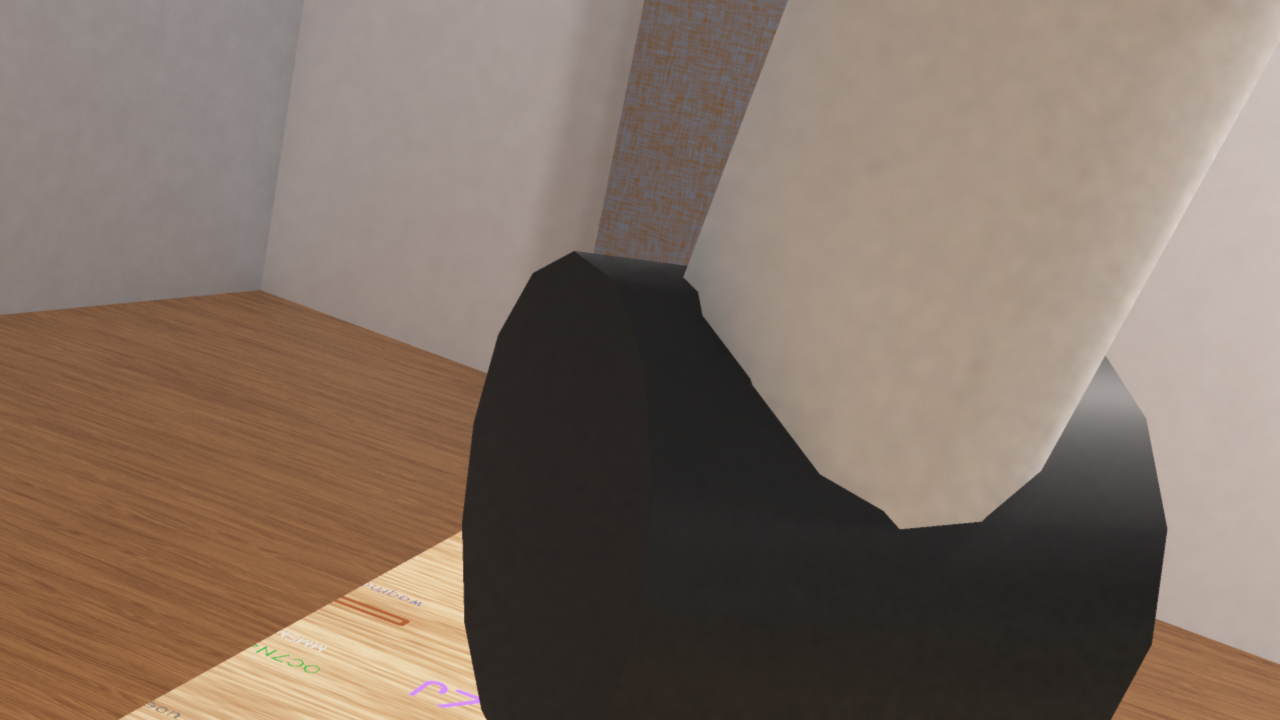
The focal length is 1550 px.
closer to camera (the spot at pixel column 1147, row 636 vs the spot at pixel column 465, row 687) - the spot at pixel column 1147, row 636
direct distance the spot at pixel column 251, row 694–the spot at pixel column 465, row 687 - 8.9 centimeters
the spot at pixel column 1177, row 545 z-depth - 332.8 centimeters
